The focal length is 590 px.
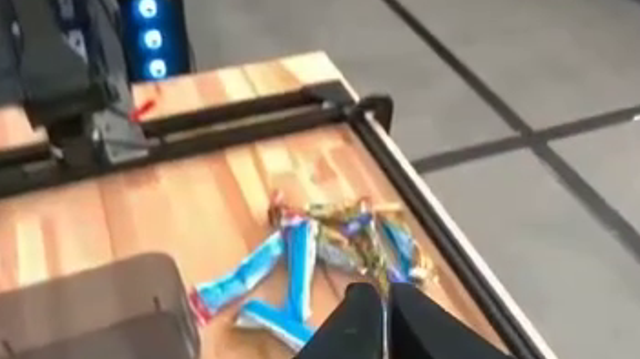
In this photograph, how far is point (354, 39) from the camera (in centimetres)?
274.8

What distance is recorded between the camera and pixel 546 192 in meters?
2.026

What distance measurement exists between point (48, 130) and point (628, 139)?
7.149 feet

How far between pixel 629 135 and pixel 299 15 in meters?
1.560

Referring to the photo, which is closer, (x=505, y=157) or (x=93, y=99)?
(x=93, y=99)

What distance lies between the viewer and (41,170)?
29.33 inches

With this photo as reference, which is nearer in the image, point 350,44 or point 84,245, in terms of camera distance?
point 84,245

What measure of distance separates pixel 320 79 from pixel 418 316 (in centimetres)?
86.4

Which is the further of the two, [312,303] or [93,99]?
[93,99]

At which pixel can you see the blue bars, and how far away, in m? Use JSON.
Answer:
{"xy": [299, 276], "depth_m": 0.626}

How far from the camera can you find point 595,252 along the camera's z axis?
72.15 inches

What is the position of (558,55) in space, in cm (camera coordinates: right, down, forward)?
(109.4, -56.5, 271.2)

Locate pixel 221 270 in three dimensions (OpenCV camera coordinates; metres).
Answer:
(-0.109, 0.102, 0.661)

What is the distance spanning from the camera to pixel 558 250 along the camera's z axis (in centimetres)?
183.3

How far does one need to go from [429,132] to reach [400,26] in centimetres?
80.8

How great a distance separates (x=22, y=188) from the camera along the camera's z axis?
2.399ft

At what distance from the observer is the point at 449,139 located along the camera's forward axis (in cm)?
222.3

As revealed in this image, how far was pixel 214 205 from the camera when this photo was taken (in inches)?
28.98
